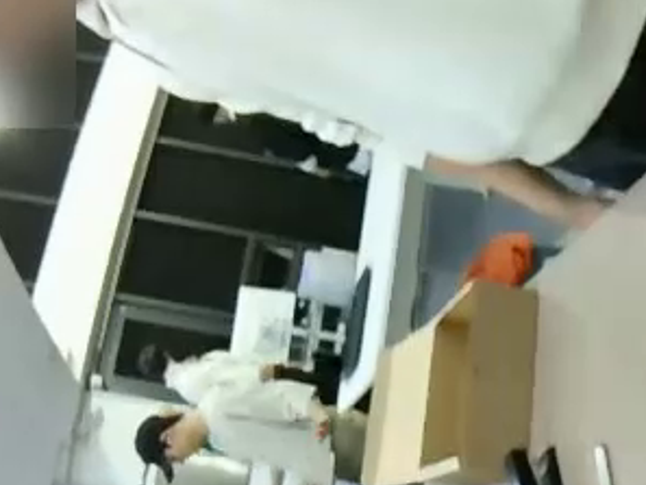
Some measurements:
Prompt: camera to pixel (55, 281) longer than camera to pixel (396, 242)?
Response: yes

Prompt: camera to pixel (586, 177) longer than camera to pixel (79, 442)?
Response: no

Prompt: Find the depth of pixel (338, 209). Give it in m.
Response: 7.67 m

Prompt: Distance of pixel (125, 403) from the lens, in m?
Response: 6.89 m

